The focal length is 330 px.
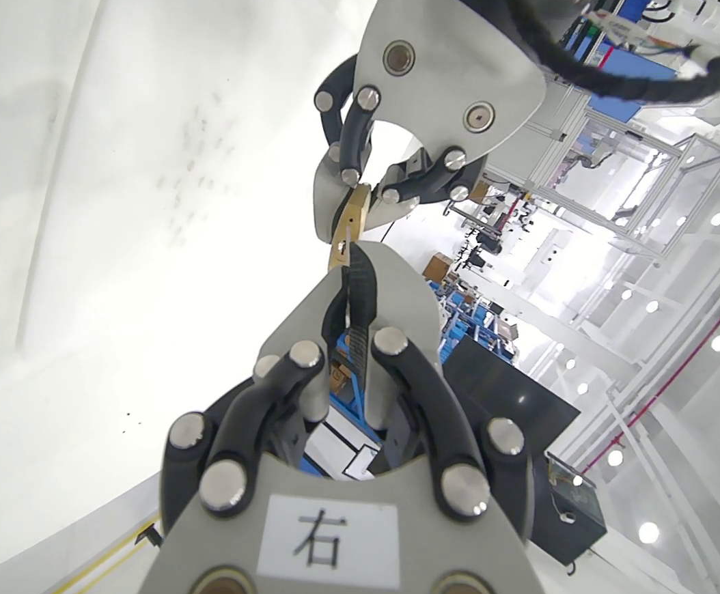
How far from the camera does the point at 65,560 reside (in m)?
1.778

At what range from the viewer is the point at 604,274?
579.0cm

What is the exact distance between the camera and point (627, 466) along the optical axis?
15.418ft

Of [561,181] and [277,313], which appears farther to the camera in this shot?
[561,181]

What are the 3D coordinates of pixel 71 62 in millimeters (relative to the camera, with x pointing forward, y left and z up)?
(131, 140, 114)

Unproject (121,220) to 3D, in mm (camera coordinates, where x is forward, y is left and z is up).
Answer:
(203, 159, 50)

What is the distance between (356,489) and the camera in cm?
6.6

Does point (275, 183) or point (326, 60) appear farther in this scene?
point (275, 183)

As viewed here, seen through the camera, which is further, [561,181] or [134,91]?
[561,181]

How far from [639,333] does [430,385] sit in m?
7.011

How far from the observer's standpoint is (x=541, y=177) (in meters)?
2.884

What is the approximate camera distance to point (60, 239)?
0.178 m

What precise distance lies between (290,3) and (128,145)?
148 millimetres

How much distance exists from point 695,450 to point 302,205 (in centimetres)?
580.8

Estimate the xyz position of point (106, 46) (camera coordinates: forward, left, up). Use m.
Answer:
(0.138, 0.128, 0.126)

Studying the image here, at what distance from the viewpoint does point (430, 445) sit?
0.074m

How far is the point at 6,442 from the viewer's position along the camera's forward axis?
9.00 inches

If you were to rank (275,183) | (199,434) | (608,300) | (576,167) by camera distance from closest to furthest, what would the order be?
1. (199,434)
2. (275,183)
3. (576,167)
4. (608,300)

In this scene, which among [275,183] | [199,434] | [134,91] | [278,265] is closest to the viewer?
[199,434]

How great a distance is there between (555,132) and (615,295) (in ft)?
13.980

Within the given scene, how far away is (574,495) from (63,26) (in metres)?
3.805

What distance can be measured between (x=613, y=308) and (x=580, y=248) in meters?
1.166

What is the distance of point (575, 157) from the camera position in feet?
9.435
